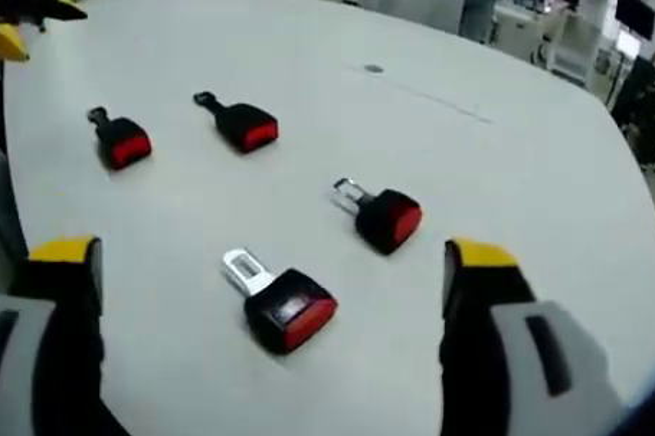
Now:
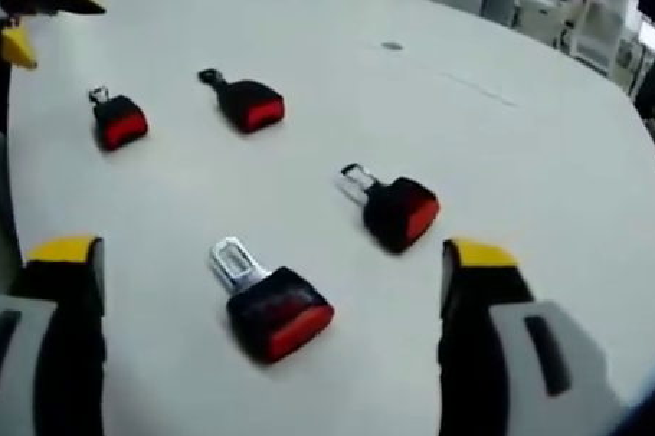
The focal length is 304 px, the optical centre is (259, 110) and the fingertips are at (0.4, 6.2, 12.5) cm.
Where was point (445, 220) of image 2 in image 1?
[428, 226]
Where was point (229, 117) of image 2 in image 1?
[227, 137]
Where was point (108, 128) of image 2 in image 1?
[113, 149]
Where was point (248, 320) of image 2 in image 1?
[263, 316]
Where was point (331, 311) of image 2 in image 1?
[335, 304]
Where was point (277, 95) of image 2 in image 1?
[271, 118]
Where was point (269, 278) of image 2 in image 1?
[279, 279]
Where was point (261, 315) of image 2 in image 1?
[275, 311]
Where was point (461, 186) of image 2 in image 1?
[441, 196]
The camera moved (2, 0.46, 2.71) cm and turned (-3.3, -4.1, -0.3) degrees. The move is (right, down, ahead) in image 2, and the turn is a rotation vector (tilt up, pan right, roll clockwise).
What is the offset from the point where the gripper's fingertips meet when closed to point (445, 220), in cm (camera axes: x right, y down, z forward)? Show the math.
Match in image 1: (428, 226)
Lens distortion: too large to triangulate
Depth by eye ≈ 21.0 cm
Right of the camera ≈ 15.7 cm
Down from the camera ≈ 9.3 cm
Offset = (right, down, depth) - fingertips = (15.7, 9.3, 21.0) - (0.4, 6.2, 12.5) = (15.3, 3.1, 8.5) cm
Would the fingertips close on that exact spot? no
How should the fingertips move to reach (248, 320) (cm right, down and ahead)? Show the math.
Match in image 1: (263, 316)
Lens distortion: too large to triangulate
Depth by eye ≈ 13.5 cm
Right of the camera ≈ -0.6 cm
Down from the camera ≈ 11.2 cm
Offset = (right, down, depth) - fingertips = (-0.6, 11.2, 13.5) - (0.4, 6.2, 12.5) = (-1.0, 5.0, 1.0) cm
Would the fingertips close on that exact spot? no
